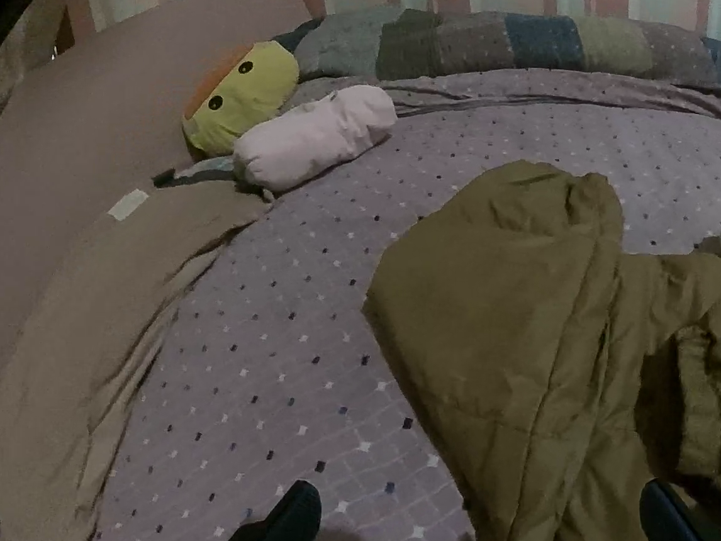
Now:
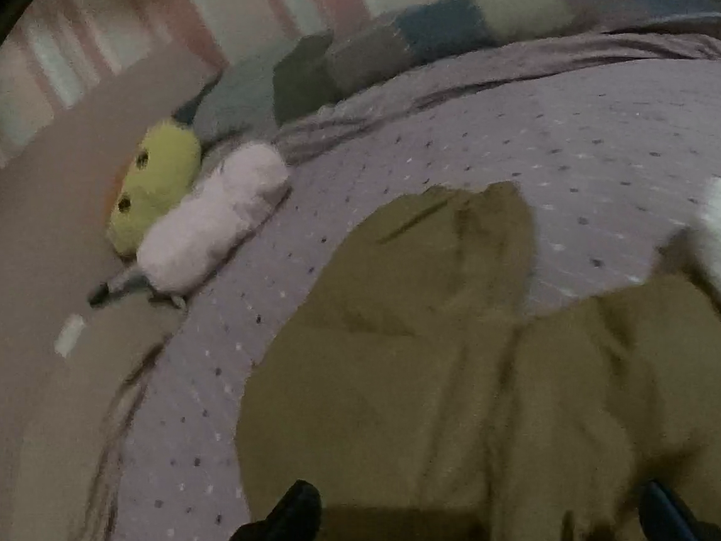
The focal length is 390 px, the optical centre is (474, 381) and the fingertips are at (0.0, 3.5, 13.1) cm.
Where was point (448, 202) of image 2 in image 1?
[557, 174]
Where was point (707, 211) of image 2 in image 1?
out of view
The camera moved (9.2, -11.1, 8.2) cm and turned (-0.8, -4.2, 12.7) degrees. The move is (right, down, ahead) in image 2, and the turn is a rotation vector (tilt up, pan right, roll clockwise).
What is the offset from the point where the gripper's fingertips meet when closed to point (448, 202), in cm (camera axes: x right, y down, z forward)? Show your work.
In image 1: (557, 174)
Lens distortion: too large to triangulate
Estimated depth ≈ 31.1 cm
Right of the camera ≈ -2.2 cm
Down from the camera ≈ -15.4 cm
Offset = (right, down, depth) − fingertips = (-2.2, -15.4, 31.1) − (0.0, 3.5, 13.1) = (-2.2, -18.9, 18.0) cm
Would the fingertips close on that exact spot? no
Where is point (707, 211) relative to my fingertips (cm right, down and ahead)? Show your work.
In image 1: out of view, so can't triangulate
Estimated depth ≈ 19.5 cm
Right of the camera ≈ 14.6 cm
Down from the camera ≈ -10.7 cm
Offset = (right, down, depth) − fingertips = (14.6, -10.7, 19.5) − (0.0, 3.5, 13.1) = (14.6, -14.2, 6.4) cm
Would the fingertips close on that exact spot? no
